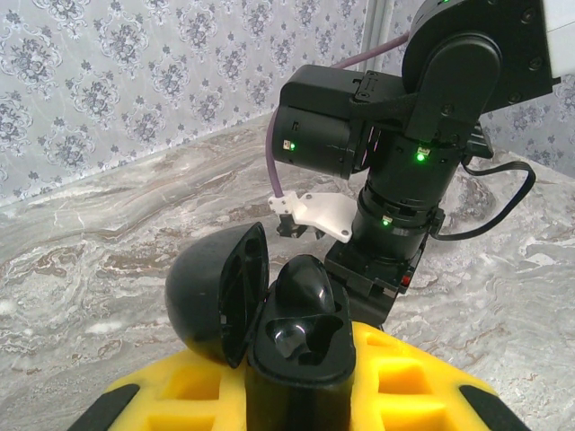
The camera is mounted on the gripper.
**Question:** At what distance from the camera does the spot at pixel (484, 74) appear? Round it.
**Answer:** It's 17 centimetres away.

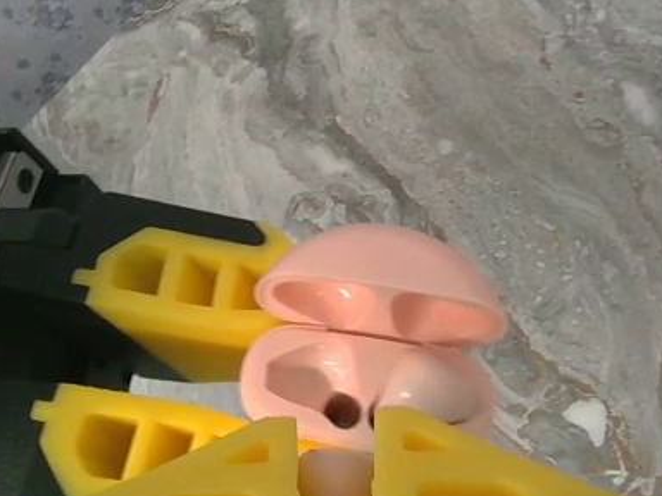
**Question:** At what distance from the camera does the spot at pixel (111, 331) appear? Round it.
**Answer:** It's 15 centimetres away.

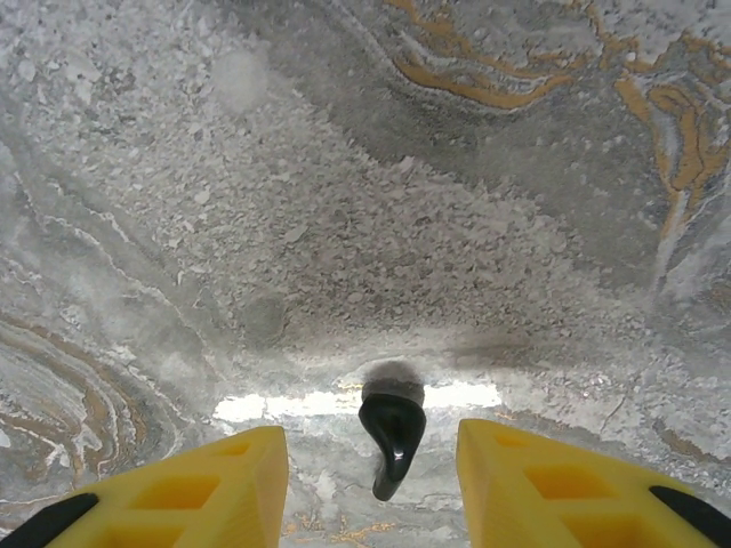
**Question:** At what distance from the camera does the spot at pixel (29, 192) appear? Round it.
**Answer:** It's 11 centimetres away.

